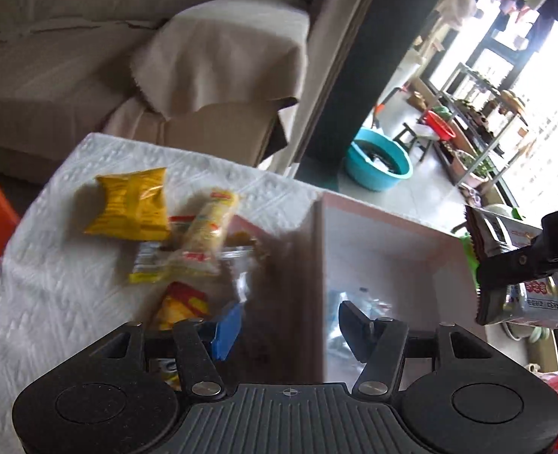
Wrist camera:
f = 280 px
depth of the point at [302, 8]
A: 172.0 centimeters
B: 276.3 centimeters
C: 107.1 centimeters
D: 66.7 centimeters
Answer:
D
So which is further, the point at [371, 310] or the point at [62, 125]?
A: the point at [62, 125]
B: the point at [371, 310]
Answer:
A
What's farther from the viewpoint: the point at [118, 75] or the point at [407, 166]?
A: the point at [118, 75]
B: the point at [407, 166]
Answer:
B
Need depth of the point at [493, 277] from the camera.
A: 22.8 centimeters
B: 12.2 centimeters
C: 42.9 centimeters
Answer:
B
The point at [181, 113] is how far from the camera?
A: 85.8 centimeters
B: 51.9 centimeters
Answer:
B
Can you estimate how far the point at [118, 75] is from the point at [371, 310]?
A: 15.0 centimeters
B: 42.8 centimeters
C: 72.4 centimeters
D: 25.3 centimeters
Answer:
C
